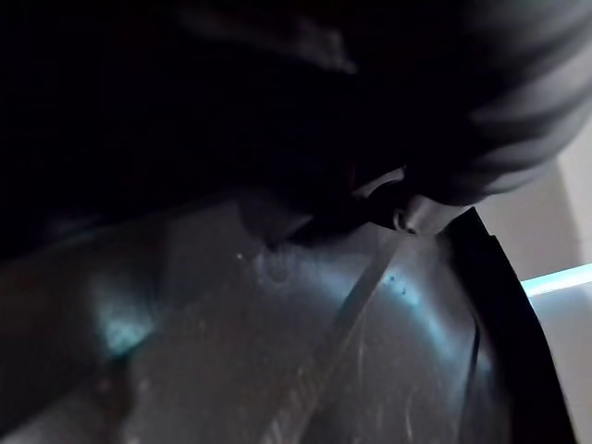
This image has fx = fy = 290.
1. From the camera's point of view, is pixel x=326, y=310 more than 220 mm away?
no
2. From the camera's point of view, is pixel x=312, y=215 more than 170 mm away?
no
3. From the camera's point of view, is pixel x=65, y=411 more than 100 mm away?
no
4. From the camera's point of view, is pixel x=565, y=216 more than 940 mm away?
no
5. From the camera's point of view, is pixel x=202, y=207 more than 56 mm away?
yes
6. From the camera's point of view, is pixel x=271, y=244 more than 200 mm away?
no
